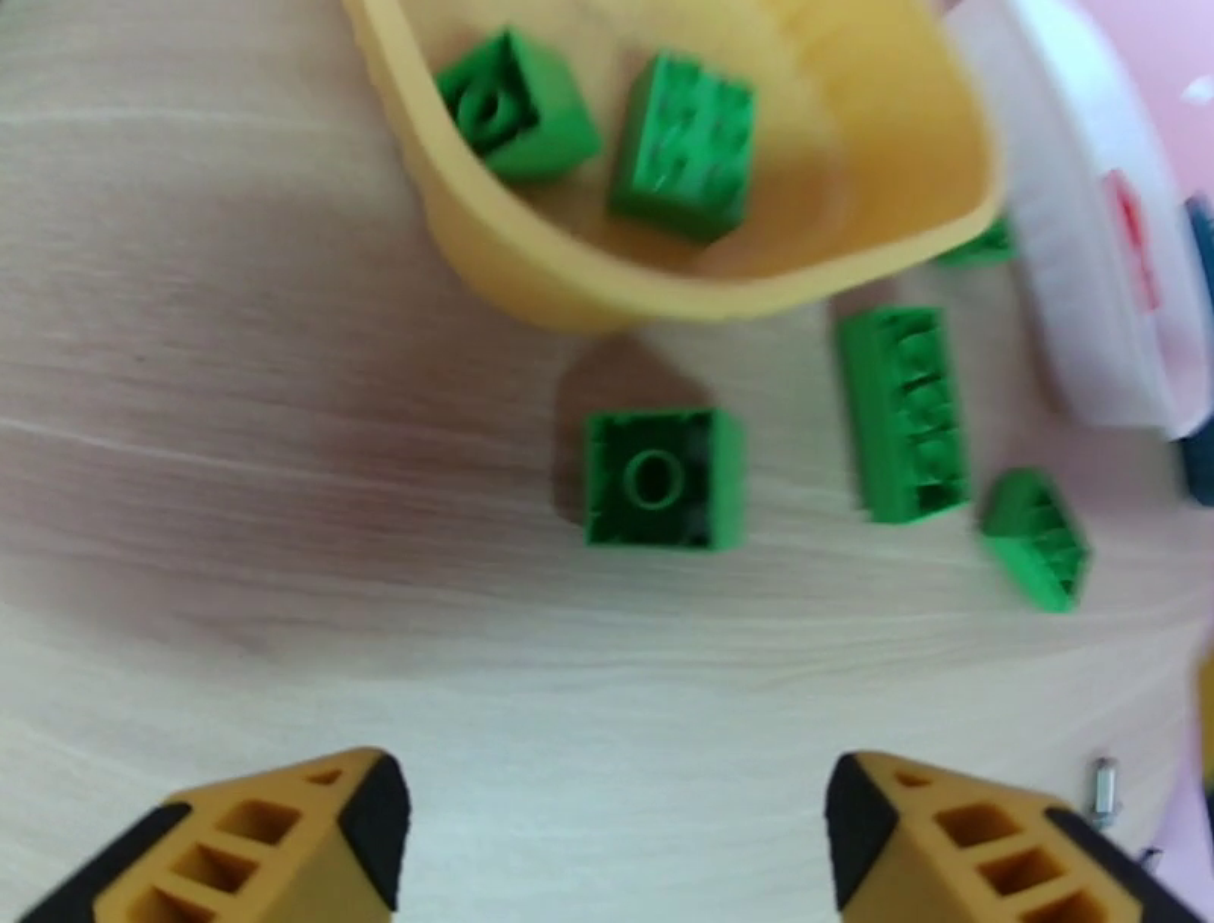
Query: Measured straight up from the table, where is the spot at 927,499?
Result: 1.8 cm
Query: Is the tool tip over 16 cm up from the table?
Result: Nope
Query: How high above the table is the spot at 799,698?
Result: 0.0 cm
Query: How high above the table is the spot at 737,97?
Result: 2.4 cm
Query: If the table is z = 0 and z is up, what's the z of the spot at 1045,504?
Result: 2.0 cm
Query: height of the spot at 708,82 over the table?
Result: 2.3 cm
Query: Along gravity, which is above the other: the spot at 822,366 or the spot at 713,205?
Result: The spot at 713,205
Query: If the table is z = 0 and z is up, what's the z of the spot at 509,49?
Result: 2.9 cm
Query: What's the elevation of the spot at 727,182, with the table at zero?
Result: 2.3 cm
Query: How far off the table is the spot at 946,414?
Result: 2.0 cm
